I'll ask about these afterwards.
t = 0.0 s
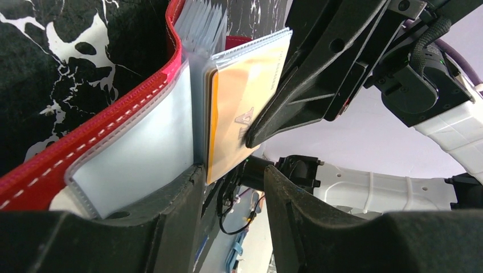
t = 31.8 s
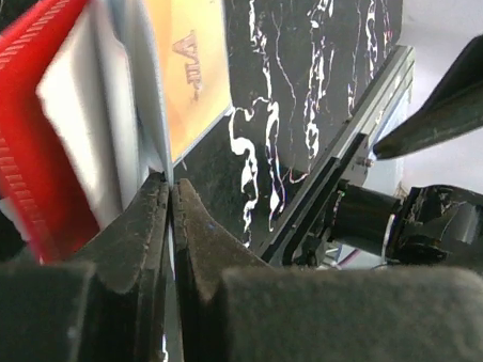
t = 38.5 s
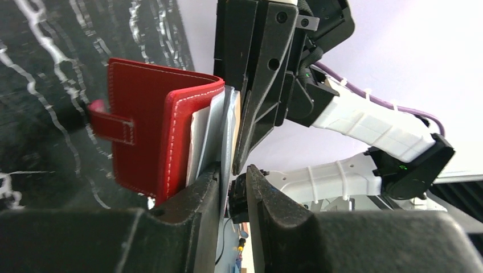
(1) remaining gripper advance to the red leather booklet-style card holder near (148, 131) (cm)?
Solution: 3.1 cm.
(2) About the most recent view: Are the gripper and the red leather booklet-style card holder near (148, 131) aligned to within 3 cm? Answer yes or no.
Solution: No.
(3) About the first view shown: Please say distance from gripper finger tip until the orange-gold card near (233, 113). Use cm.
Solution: 3.7 cm.
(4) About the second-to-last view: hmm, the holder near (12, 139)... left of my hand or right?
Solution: Left.
